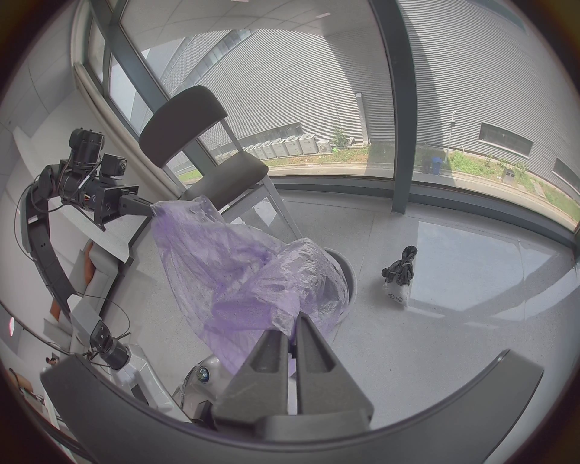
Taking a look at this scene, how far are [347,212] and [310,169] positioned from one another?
0.355 meters

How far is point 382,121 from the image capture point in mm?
479

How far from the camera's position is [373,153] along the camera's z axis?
0.618 m

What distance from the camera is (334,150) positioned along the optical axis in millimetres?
711

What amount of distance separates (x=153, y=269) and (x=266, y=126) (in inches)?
63.39

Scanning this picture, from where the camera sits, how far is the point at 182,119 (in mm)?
468

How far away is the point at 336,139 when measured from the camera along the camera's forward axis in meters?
0.659

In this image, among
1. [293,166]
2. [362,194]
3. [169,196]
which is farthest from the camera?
[169,196]

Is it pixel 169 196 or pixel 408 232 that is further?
pixel 169 196

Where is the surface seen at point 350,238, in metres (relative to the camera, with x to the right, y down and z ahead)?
(0.274, 0.027, 0.669)

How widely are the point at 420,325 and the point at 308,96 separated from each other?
0.973 metres

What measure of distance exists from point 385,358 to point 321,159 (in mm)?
923

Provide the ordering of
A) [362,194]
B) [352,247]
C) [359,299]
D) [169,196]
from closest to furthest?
[359,299]
[352,247]
[362,194]
[169,196]

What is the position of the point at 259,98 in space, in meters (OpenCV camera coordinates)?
(-0.149, -0.672, 0.623)

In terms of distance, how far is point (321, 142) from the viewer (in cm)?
71.1

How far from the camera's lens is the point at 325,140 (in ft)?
2.272

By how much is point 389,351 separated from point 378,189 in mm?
681

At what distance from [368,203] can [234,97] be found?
0.917 metres

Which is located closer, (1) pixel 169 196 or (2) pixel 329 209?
(2) pixel 329 209

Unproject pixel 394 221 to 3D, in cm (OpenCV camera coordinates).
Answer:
(47.6, -4.8, 61.8)

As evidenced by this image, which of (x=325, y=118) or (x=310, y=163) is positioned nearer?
(x=325, y=118)

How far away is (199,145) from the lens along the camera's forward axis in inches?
44.11

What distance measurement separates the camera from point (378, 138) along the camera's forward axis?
1.802 feet
